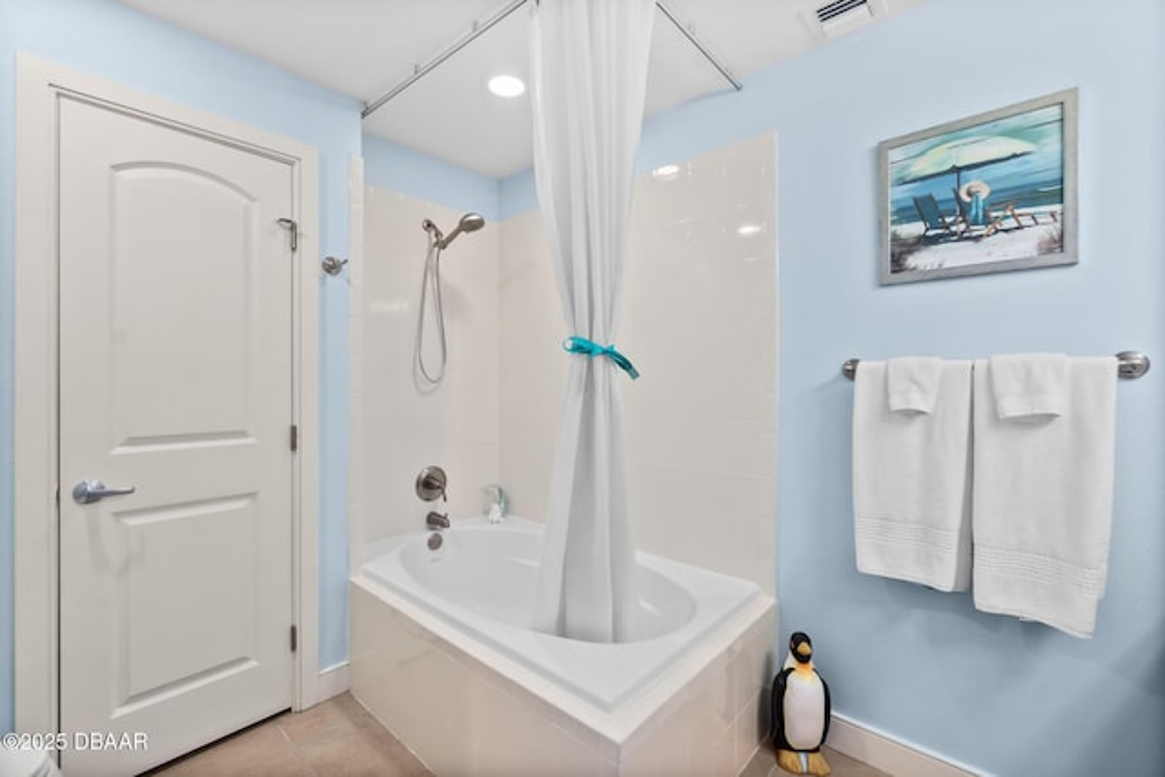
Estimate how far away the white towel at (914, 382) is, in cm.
145.9
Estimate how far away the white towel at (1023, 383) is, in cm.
128.4
